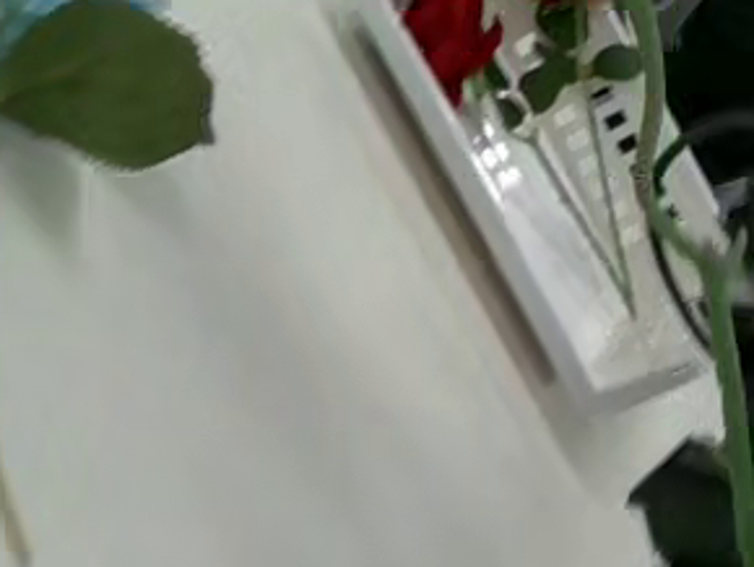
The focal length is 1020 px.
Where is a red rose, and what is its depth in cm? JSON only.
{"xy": [445, 27], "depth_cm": 72.8}
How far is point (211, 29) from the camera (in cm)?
60.9
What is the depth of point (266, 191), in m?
0.58
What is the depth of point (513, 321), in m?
0.76
